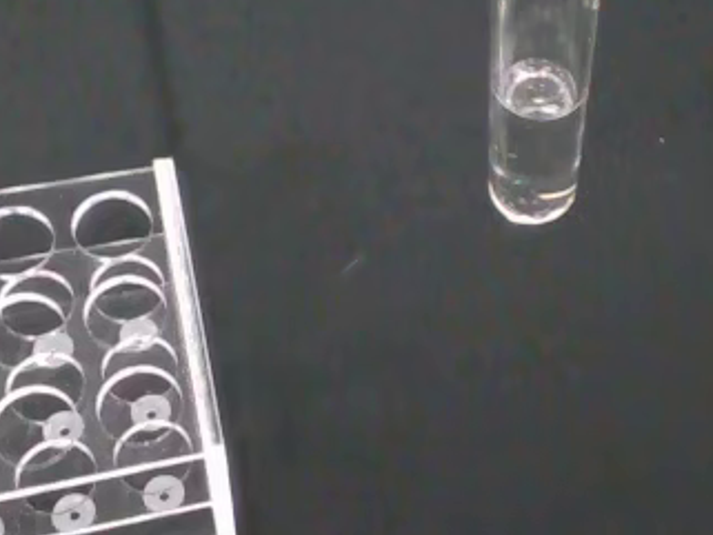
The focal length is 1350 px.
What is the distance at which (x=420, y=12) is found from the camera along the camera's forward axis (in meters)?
0.474

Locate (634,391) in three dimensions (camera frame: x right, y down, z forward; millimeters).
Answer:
(85, 38, 412)

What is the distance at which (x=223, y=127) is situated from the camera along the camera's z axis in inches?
17.62

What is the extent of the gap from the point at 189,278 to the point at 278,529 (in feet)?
0.273

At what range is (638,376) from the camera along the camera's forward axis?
0.414 meters

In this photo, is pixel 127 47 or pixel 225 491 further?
pixel 127 47

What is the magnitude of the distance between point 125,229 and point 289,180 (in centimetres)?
5.4

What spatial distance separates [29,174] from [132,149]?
0.032m

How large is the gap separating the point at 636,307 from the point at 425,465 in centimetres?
8.6

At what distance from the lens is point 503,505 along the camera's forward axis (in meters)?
0.393

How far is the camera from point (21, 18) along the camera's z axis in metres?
0.462

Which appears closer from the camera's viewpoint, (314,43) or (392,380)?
(392,380)

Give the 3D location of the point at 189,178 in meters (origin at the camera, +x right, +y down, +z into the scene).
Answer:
(-0.053, -0.029, 0.437)

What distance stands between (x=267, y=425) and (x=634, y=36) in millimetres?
194

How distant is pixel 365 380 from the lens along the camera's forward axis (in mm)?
408

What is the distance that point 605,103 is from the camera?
18.13 inches

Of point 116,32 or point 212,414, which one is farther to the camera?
point 116,32

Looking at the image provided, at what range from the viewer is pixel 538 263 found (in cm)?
43.1

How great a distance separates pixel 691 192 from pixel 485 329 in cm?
8.9

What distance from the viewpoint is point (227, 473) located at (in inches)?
15.45

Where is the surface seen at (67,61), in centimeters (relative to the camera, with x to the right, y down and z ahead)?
(-9.5, -6.9, 45.6)
